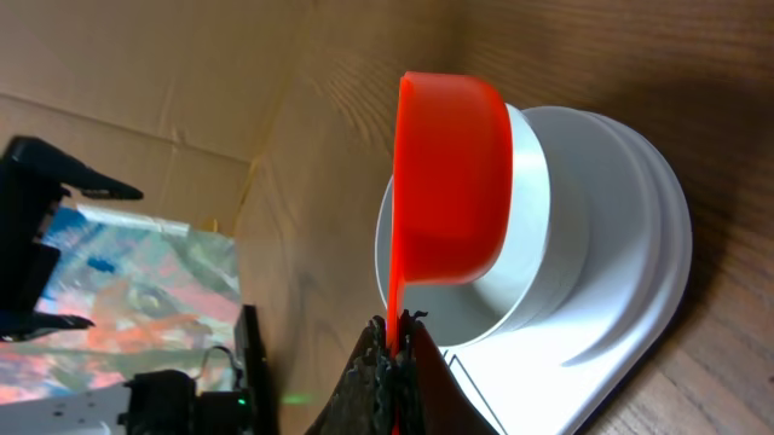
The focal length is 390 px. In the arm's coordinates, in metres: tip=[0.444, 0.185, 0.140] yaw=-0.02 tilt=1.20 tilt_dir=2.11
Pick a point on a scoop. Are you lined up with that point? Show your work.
Scoop: pixel (452, 163)
Going straight down, the gripper lands at: (658, 389)
Gap right in the picture ~ 0.027 m (as if seen from straight overhead; perspective puts the point's pixel left of the landing spot)
Gap up in the picture ~ 0.043 m
Picture right, in the arm's axes = (cos(yaw), sin(yaw)) = (cos(-0.02), sin(-0.02)) = (1.000, -0.020)
Picture up, in the arm's axes = (-sin(yaw), cos(yaw)) = (0.020, 1.000)
Move = gap right * picture right + gap up * picture up = 0.027 * (1.000, -0.020) + 0.043 * (0.020, 1.000) = (0.028, 0.042) m
Target = tip + move = (0.444, 0.185) + (0.028, 0.042) = (0.472, 0.227) m
Length of the move = sqrt(0.028**2 + 0.042**2) = 0.050 m
Lined up (within 0.02 m)? 0.050 >= 0.02, so no
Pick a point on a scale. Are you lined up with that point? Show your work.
Scale: pixel (538, 373)
Going straight down, the gripper lands at: (658, 389)
Gap right in the picture ~ -0.044 m
Gap up in the picture ~ 0.008 m
Picture right, in the arm's axes = (cos(yaw), sin(yaw)) = (cos(-0.02), sin(-0.02)) = (1.000, -0.020)
Picture up, in the arm's axes = (-sin(yaw), cos(yaw)) = (0.020, 1.000)
Move = gap right * picture right + gap up * picture up = -0.044 * (1.000, -0.020) + 0.008 * (0.020, 1.000) = (-0.044, 0.009) m
Target = tip + move = (0.444, 0.185) + (-0.044, 0.009) = (0.400, 0.194) m
Length of the move = sqrt((-0.044)**2 + 0.009**2) = 0.045 m
Lined up (within 0.02 m)? 0.045 >= 0.02, so no
